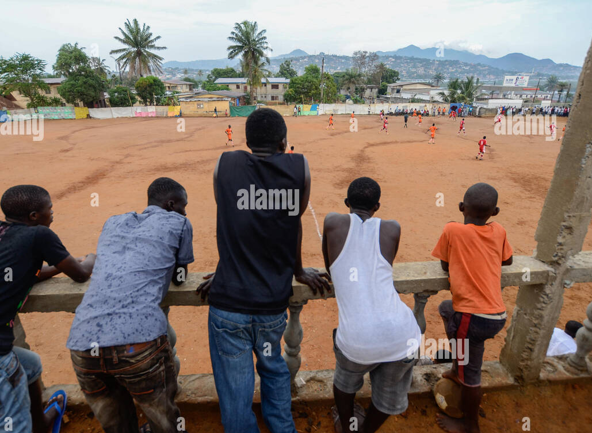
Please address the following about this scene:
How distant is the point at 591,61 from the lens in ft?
7.25

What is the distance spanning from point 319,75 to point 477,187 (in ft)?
223

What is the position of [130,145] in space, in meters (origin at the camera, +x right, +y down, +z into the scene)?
(-10.46, -4.44, 20.26)

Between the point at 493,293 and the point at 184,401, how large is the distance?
225cm

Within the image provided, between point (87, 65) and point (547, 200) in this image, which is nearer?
point (547, 200)

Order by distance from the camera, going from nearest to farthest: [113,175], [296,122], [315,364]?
[315,364] → [113,175] → [296,122]

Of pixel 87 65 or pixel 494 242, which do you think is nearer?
pixel 494 242

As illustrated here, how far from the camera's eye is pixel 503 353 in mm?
2955

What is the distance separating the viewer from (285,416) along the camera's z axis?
1.98m

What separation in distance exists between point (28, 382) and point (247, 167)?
202 cm

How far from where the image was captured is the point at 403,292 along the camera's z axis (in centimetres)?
241

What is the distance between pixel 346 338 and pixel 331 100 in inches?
2306

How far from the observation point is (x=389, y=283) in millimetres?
1883

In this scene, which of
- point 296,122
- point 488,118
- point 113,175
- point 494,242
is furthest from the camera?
point 488,118

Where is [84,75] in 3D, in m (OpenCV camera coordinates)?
(-24.49, -16.24, 36.97)

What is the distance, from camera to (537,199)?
38.1 ft

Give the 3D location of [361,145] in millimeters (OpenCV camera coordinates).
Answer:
(3937, -4411, 21304)

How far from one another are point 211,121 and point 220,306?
36.7m

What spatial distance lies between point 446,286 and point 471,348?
0.43 metres

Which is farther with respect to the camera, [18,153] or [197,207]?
[18,153]

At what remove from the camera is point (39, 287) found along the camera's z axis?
2.06 m

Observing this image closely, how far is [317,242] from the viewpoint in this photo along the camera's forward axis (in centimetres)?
781

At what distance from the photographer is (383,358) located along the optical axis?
186cm
